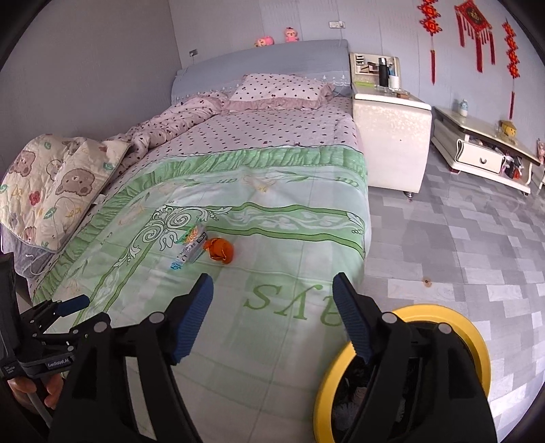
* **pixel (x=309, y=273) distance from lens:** 0.33 m
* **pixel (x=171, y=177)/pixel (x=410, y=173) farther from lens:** pixel (x=410, y=173)
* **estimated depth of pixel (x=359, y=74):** 1.40 m
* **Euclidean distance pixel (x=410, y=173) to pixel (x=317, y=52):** 1.36 m
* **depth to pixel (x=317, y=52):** 1.40 m
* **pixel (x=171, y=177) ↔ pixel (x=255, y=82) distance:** 1.22 m
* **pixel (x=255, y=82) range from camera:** 1.46 m
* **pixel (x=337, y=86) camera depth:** 1.46 m
